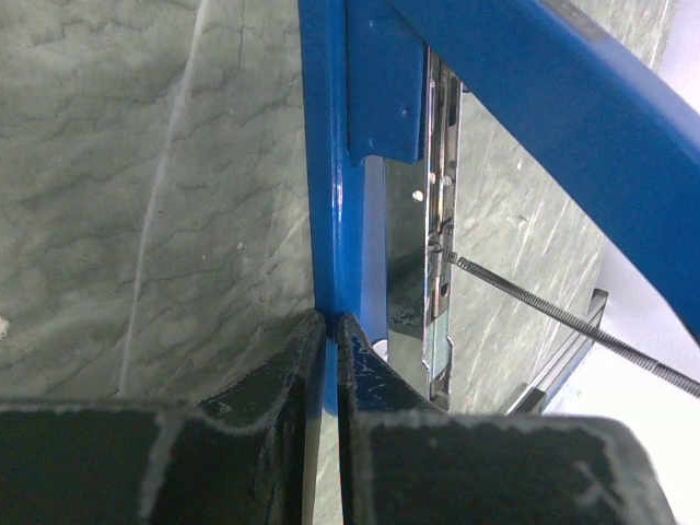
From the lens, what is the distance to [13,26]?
0.07m

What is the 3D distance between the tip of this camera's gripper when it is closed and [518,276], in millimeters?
179

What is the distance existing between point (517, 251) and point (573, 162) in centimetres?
17.9

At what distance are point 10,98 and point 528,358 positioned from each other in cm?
37.5

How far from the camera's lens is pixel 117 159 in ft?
0.30

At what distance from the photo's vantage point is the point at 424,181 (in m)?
0.13

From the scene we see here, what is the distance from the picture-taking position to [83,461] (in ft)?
0.10

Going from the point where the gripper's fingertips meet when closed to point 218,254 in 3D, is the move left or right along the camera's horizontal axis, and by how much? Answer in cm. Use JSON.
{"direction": "left", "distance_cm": 2.6}

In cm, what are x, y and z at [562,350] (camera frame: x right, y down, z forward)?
(21.0, 8.7, 46.4)

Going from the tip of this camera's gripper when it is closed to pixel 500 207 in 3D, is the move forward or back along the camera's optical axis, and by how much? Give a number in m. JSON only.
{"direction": "forward", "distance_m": 0.085}

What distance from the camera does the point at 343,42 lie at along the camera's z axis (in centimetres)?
11.6

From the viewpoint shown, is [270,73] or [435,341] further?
[435,341]

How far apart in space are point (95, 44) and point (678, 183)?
11.2 cm

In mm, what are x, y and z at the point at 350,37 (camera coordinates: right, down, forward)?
(0, -55, 116)

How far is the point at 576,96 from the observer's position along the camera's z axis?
98 millimetres

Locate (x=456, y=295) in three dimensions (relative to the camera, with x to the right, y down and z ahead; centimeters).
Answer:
(5.2, 1.6, 23.0)

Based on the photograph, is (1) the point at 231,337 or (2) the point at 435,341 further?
(2) the point at 435,341

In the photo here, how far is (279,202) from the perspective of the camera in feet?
0.41

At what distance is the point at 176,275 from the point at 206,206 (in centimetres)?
1.7

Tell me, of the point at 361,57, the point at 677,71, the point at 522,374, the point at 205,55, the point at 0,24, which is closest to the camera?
the point at 0,24

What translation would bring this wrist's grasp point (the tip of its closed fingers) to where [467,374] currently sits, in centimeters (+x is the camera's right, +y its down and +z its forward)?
(7.6, 4.8, 13.0)

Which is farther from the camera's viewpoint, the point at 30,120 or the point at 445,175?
the point at 445,175

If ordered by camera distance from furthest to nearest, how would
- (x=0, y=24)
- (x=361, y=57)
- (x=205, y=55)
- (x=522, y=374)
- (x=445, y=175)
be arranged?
(x=522, y=374) → (x=445, y=175) → (x=361, y=57) → (x=205, y=55) → (x=0, y=24)

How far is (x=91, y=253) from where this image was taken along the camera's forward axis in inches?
3.63

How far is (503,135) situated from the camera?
8.32 inches

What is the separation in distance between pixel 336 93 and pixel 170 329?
0.232 feet

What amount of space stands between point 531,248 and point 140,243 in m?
0.25
